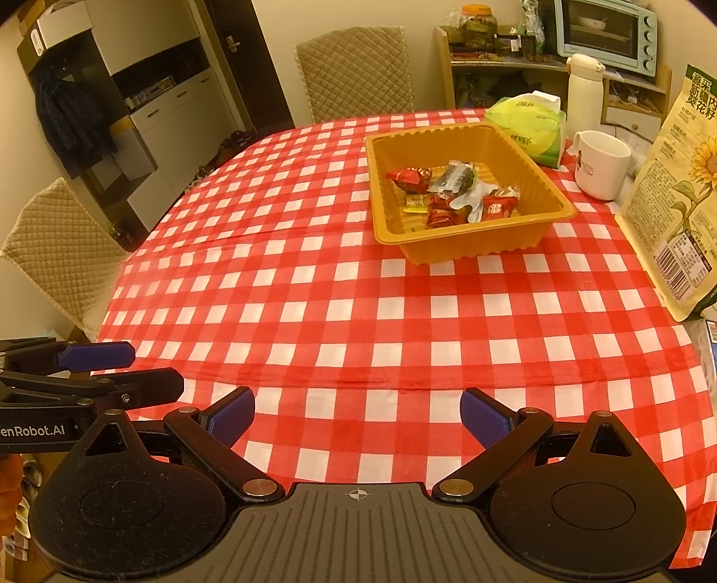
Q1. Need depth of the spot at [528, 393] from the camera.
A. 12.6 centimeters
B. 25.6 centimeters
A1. B

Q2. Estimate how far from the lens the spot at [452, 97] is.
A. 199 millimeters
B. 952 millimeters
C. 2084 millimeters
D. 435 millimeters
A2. B

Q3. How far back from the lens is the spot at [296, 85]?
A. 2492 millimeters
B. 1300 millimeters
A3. B

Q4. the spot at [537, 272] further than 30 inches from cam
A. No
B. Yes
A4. A

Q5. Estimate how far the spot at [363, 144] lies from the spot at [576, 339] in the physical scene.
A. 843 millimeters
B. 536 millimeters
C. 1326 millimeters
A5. B

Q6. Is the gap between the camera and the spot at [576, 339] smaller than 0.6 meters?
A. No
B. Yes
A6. B

